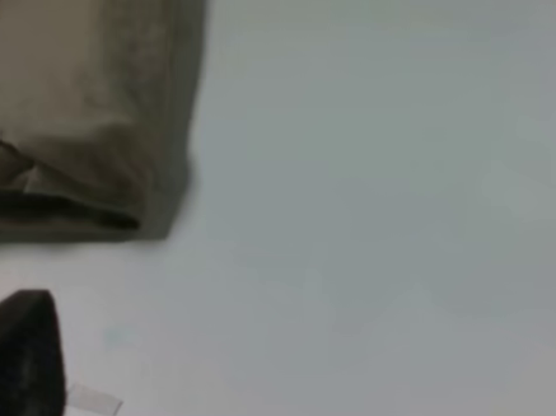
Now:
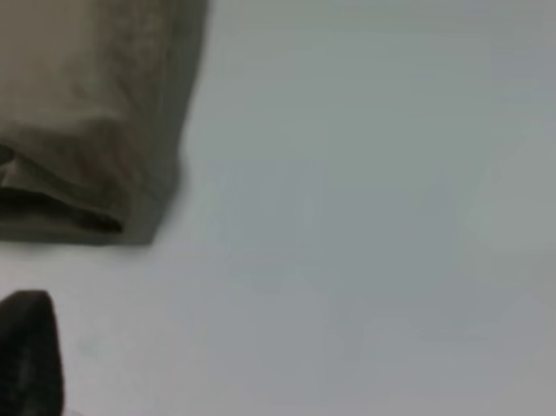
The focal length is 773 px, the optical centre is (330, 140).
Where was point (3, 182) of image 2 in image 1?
[25, 189]
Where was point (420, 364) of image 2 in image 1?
[423, 332]
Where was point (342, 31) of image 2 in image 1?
[335, 27]
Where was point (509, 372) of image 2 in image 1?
[507, 334]
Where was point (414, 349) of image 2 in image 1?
[417, 319]
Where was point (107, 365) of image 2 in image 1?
[133, 351]
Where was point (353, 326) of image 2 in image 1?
[359, 301]
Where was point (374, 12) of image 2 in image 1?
[364, 6]
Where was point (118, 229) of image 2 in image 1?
[135, 226]
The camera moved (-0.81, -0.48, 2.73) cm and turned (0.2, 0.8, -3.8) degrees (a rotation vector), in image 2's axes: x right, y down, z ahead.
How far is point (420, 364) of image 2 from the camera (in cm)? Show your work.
In image 1: (423, 332)
Lens distortion: small
Corrected for the turn = (423, 332) rotated by (-0.2, -0.8, 3.8) degrees = (399, 340)
Disparity in y = 340 − 364 = -24 px
Pixels from centre = 340 − 140 = 200 px
Depth = (focal length × move down − pixels from centre × move ahead) / disparity = (773 × (-0.48) − 200 × 2.73) / (-24) = (-371.04 − 546) / (-24) = -917.04 / (-24) = 38.2 cm
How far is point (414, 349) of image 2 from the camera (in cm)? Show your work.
In image 1: (417, 319)
Lens distortion: small
Corrected for the turn = (417, 319) rotated by (-0.2, -0.8, 3.8) degrees = (394, 327)
Disparity in y = 327 − 349 = -22 px
Pixels from centre = 327 − 140 = 187 px
Depth = (focal length × move down − pixels from centre × move ahead) / disparity = (773 × (-0.48) − 187 × 2.73) / (-22) = (-371.04 − 510.51) / (-22) = -881.55 / (-22) = 40.1 cm
